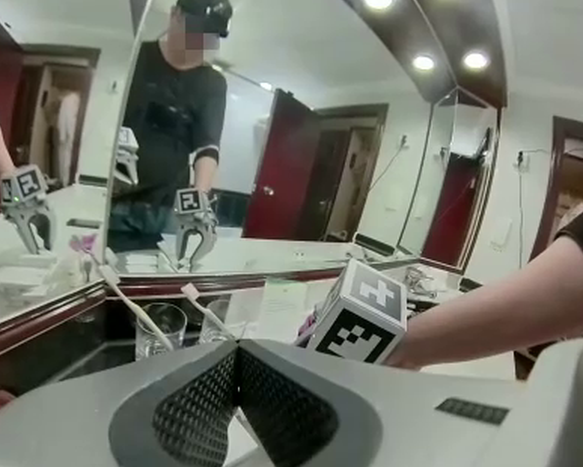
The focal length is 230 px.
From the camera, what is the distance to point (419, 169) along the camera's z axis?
5.145ft

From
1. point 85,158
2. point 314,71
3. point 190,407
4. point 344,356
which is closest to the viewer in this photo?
point 190,407

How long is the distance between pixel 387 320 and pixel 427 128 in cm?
180.6

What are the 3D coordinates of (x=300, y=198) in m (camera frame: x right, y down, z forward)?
(0.098, -0.364, 2.353)

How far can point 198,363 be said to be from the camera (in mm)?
78

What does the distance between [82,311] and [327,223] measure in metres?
2.927

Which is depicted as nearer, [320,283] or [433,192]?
[320,283]

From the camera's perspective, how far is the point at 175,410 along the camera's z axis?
0.058 metres

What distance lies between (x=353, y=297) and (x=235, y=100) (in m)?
2.345

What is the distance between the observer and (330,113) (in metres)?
2.110

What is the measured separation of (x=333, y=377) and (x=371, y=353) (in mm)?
137

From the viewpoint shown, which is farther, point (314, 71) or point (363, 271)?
point (314, 71)

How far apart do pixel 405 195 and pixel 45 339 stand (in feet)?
6.241

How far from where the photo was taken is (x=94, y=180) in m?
1.400

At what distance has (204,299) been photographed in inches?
14.83

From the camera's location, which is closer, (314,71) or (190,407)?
(190,407)

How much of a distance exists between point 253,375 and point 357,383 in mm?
44

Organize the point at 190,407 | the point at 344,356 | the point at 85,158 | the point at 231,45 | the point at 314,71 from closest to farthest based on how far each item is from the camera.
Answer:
the point at 190,407, the point at 344,356, the point at 85,158, the point at 231,45, the point at 314,71

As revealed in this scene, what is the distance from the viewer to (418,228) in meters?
1.574

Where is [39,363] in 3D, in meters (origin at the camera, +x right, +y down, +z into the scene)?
(-0.301, 0.176, 0.151)

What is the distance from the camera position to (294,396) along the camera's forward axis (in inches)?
2.92

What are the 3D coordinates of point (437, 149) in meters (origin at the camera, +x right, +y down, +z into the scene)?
(1.039, -0.559, 1.475)

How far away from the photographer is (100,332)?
0.260 metres
